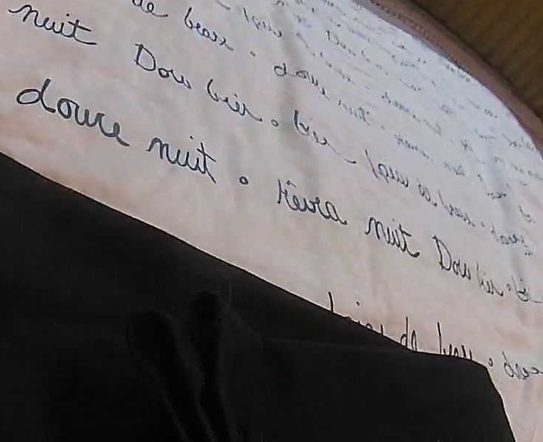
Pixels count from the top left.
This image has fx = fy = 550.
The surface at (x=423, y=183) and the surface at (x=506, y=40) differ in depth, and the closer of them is the surface at (x=423, y=183).
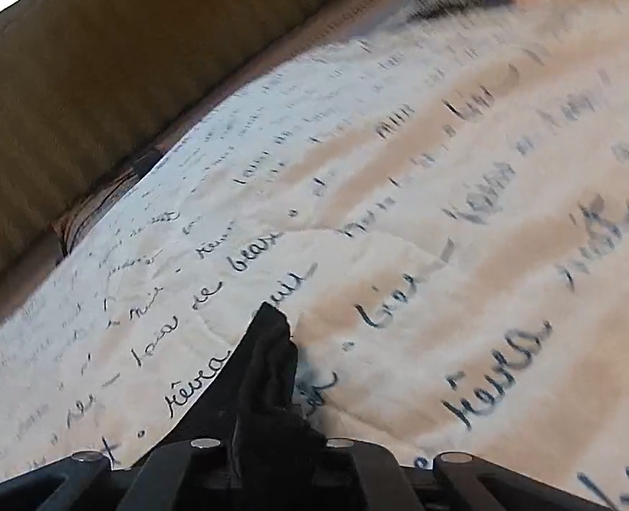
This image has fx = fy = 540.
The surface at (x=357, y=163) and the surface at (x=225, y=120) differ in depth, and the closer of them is the surface at (x=357, y=163).
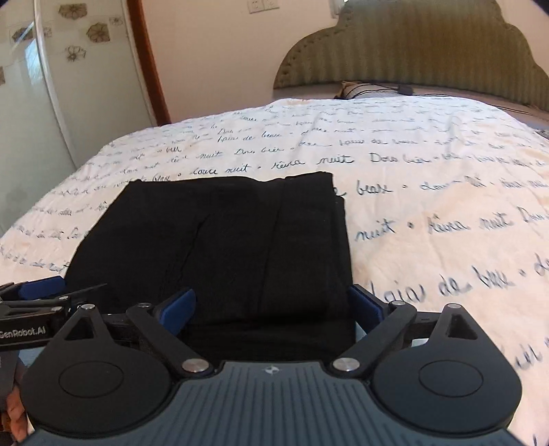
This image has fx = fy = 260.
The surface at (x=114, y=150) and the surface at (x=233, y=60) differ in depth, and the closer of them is the surface at (x=114, y=150).
